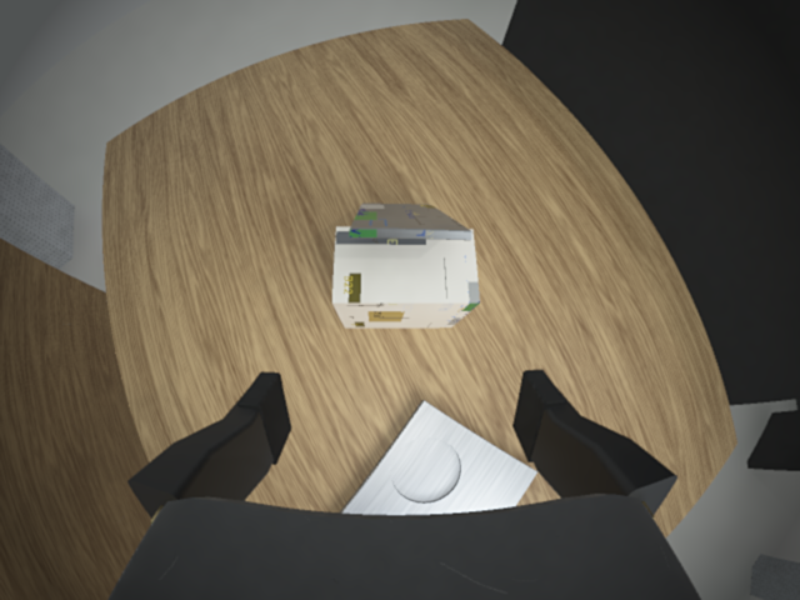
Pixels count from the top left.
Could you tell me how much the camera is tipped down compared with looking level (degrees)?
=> 74°
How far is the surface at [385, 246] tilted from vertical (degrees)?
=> 90°
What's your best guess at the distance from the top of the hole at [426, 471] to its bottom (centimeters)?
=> 0.4 cm
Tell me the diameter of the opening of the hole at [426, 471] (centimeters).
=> 5.4 cm
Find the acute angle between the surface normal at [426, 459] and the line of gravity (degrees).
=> 0°
